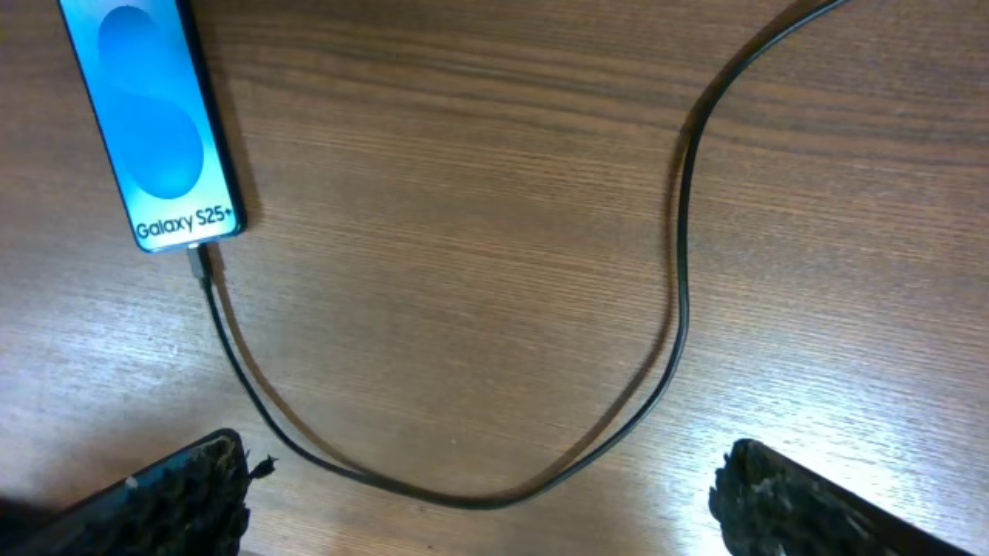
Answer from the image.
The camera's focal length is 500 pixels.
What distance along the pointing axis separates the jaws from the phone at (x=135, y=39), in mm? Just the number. 229
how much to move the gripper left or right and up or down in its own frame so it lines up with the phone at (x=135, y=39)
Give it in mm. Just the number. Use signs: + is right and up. (-196, 76)
